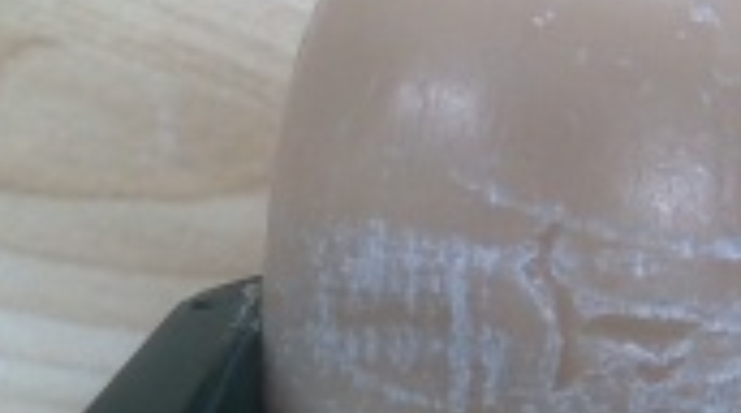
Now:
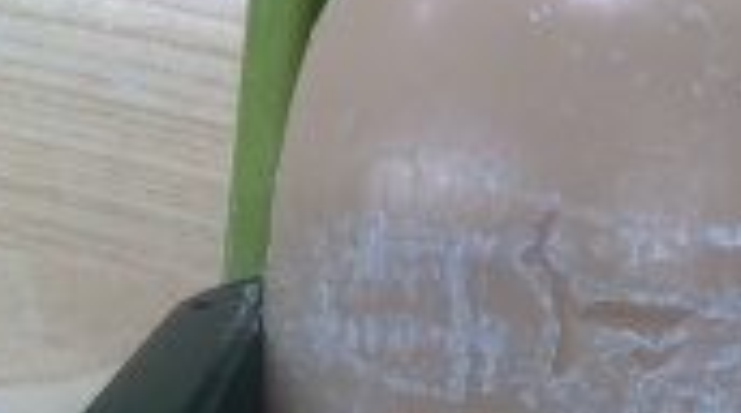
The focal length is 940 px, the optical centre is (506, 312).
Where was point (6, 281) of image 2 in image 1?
[146, 100]
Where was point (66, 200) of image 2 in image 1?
[220, 31]
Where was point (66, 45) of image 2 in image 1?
out of view
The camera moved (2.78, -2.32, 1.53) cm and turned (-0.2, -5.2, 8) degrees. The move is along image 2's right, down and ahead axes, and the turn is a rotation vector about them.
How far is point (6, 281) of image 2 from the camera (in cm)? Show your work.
In image 1: (146, 100)
Lens distortion: small
With the camera's turn undone = (146, 100) rotated by (0.2, 5.2, -8) degrees = (215, 148)
Disparity in x = 215 − 6 = 209 px
Pixels from centre = 215 − 506 = -291 px
Depth = (focal length × move right − pixels from centre × move ahead) ÷ disparity = (940 × 2.78 − (-291) × 1.53) ÷ 209 = (2613.2 − (-445.23)) ÷ 209 = 3058.43 ÷ 209 = 14.6 cm
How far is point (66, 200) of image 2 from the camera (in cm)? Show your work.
In image 1: (220, 31)
Lens distortion: small
With the camera's turn undone = (220, 31) rotated by (0.2, 5.2, -8) degrees = (275, 70)
Disparity in x = 275 − 66 = 209 px
Pixels from centre = 275 − 506 = -231 px
Depth = (focal length × move right − pixels from centre × move ahead) ÷ disparity = (940 × 2.78 − (-231) × 1.53) ÷ 209 = (2613.2 − (-353.43)) ÷ 209 = 2966.63 ÷ 209 = 14.2 cm
